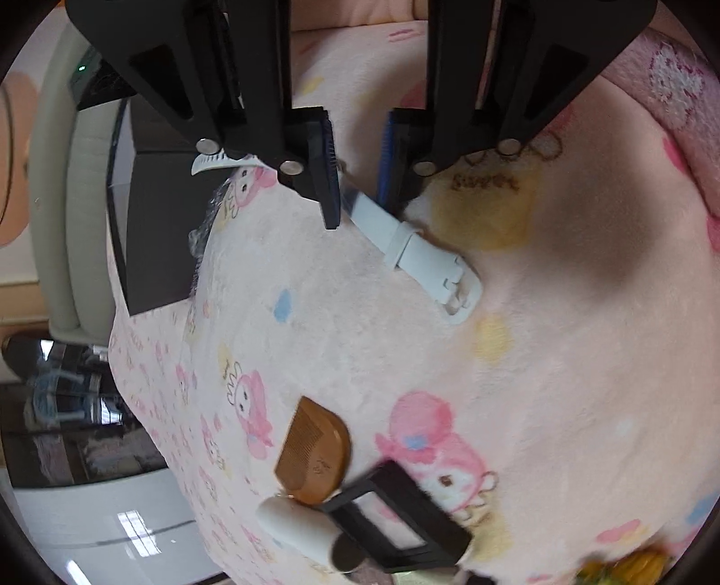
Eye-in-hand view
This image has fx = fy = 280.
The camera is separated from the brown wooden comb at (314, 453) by 5.8 inches.
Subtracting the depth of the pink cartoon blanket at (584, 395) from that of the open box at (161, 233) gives 6.2 inches.
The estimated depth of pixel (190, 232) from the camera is 9.8 inches.
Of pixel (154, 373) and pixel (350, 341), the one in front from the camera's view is pixel (350, 341).
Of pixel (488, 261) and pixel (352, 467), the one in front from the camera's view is pixel (488, 261).
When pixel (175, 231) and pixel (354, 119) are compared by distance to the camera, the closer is pixel (354, 119).
